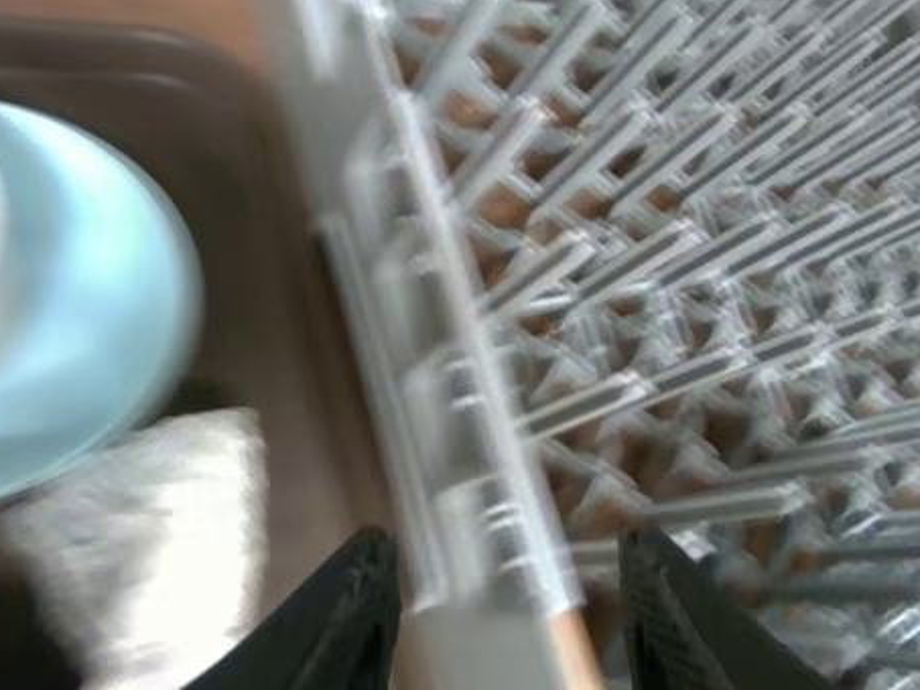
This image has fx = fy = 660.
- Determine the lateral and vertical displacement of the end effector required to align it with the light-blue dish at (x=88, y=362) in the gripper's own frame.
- 5.2 inches to the left, 1.2 inches down
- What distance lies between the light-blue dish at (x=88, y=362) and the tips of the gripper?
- 7.0 inches
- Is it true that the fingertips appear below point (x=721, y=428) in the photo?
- yes
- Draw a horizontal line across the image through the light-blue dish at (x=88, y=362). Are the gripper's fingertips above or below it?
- below
